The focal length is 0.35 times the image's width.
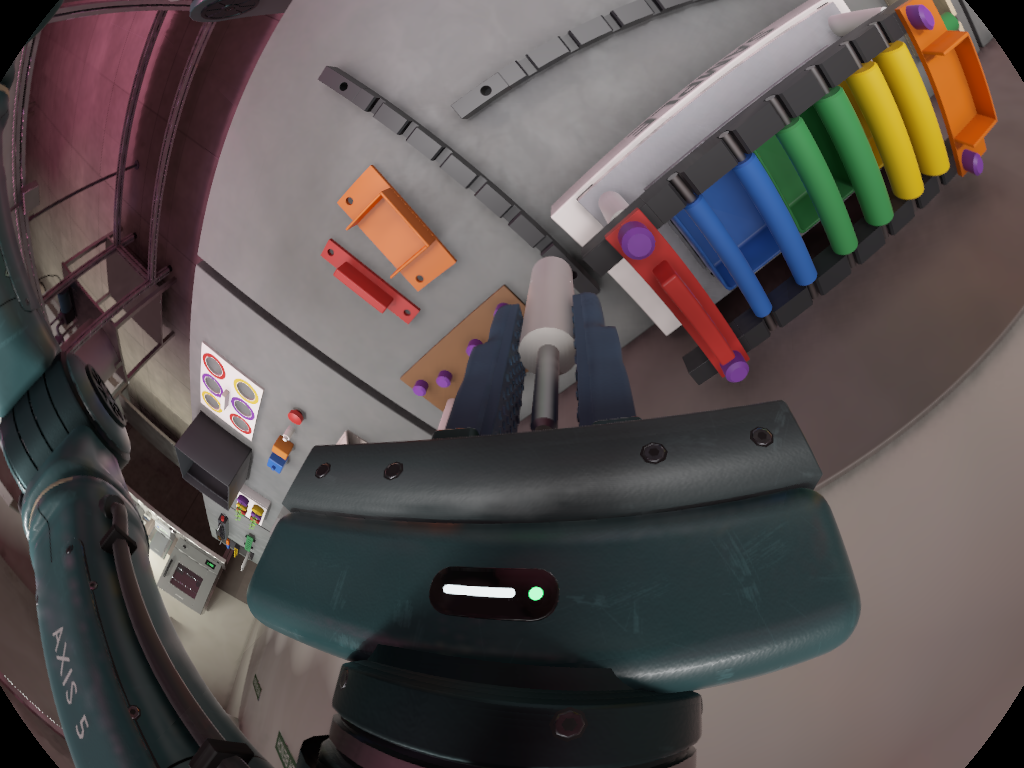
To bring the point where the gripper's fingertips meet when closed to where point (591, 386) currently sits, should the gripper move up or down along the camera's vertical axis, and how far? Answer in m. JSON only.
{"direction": "down", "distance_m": 0.028}

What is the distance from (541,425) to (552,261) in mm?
106

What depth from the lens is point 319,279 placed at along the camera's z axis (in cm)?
41.9

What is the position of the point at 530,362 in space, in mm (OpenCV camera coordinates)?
(7, -8, 133)

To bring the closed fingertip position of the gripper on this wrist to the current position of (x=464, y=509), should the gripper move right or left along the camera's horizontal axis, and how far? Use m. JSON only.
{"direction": "left", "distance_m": 0.024}

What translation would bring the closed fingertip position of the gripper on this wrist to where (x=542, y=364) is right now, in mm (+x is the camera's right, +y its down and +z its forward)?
(-6, 21, -31)

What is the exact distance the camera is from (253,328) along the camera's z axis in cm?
48.5

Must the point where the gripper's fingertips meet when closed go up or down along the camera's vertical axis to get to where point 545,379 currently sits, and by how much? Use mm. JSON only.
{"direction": "down", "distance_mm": 26}

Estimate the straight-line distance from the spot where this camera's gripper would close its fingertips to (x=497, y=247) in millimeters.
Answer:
258

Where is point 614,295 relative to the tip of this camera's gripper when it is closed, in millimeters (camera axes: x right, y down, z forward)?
(103, -75, 246)

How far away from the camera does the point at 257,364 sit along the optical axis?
0.539m

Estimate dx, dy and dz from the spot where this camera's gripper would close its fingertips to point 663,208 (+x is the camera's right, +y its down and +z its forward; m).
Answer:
(0.076, -0.079, 0.036)

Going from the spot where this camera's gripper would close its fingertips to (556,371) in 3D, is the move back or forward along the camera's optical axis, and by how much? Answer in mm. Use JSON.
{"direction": "back", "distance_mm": 32}

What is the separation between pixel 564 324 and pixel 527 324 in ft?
0.046

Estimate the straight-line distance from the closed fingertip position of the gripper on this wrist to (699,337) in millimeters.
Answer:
146

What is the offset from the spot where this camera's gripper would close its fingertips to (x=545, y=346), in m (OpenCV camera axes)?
(-0.004, 0.014, -0.023)

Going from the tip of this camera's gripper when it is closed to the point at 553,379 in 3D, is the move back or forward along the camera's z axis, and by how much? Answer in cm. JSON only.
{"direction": "back", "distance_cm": 3.7}

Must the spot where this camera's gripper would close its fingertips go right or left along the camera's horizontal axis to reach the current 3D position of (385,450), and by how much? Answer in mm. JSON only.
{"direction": "left", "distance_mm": 44}

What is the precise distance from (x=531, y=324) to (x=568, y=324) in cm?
1.4

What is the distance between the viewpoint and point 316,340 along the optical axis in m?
0.488
